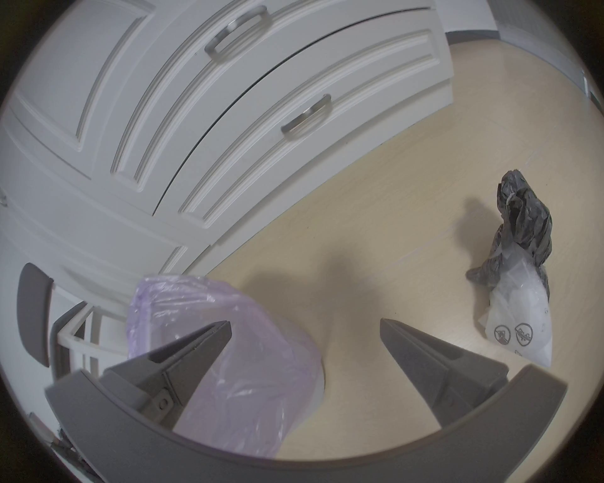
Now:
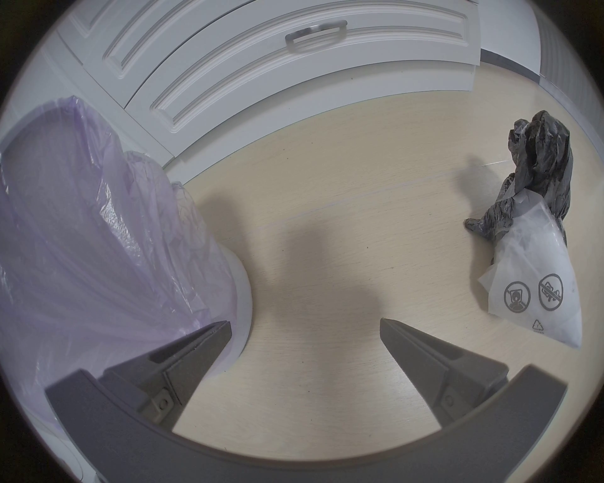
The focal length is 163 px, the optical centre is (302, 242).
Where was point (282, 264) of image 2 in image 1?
[337, 334]
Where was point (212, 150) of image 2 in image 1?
[243, 233]
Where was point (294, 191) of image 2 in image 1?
[330, 272]
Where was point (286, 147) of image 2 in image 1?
[309, 225]
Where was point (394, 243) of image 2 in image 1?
[414, 306]
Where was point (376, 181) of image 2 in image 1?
[392, 254]
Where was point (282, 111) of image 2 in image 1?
[295, 191]
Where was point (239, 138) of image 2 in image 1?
[264, 220]
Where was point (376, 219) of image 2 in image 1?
[398, 289]
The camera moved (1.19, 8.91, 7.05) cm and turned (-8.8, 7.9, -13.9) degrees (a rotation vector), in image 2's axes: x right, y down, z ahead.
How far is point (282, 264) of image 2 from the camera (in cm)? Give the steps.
Match in image 1: (337, 334)
Lens distortion: too large to triangulate
Estimated depth: about 19.1 cm
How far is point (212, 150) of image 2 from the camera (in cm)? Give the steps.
Match in image 1: (243, 233)
Lens distortion: too large to triangulate
Estimated depth: about 33.5 cm
